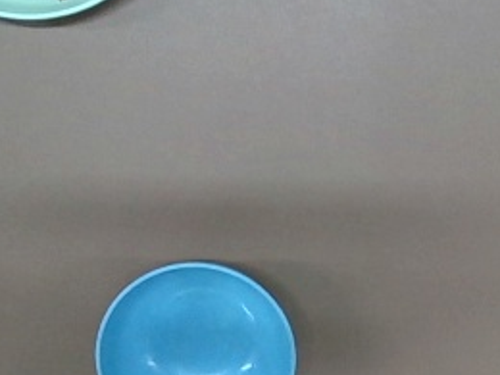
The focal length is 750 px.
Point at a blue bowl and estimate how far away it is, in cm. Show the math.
Location: (197, 362)
Endpoints: (97, 355), (295, 355)
Apparent size = 295 − 97 = 198 px
Real size ≈ 13.4 cm
Distance = focal length × real size ÷ apparent size = 750 × 13.4 ÷ 198 = 50.8 cm
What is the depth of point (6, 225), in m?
0.52
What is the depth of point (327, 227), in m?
0.53
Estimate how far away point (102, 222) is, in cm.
52.3
